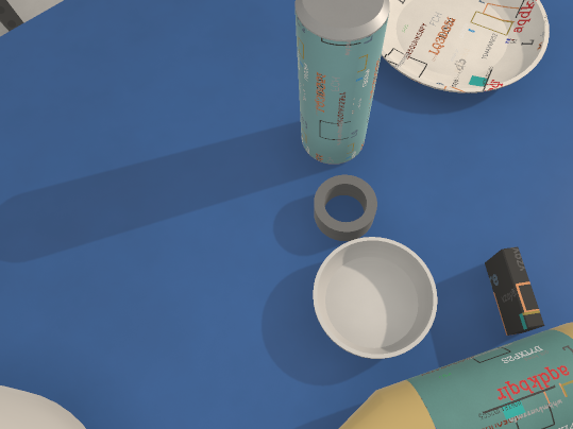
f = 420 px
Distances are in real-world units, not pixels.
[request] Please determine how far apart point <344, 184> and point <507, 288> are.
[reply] 138 mm
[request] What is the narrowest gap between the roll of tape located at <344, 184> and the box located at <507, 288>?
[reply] 90 mm
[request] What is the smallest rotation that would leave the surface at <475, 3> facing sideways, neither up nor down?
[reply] 89°
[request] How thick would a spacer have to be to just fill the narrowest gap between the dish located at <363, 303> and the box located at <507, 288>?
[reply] 48 mm
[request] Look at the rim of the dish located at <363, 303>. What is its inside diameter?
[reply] 80 mm
